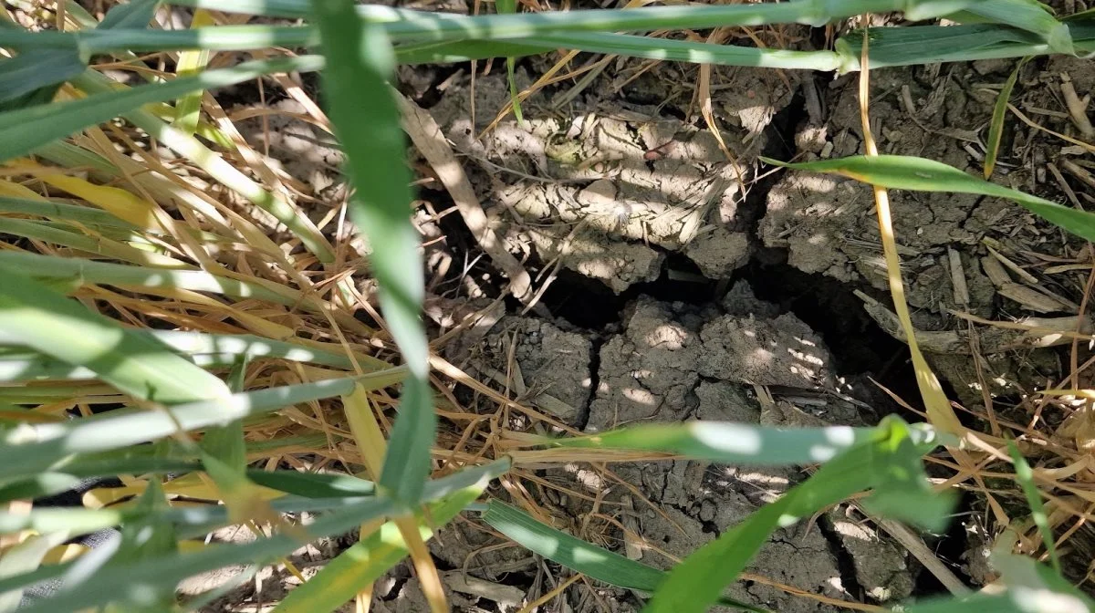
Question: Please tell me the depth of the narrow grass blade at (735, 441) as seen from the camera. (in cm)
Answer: Approximately 27.1 cm

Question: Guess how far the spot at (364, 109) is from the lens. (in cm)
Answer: Approximately 20.9 cm

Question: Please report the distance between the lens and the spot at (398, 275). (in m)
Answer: Approximately 0.226 m

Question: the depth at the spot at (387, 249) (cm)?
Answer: Approximately 22.2 cm

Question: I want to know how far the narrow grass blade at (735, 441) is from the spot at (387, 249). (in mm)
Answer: Approximately 121 mm

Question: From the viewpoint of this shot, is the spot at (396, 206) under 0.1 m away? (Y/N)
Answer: N

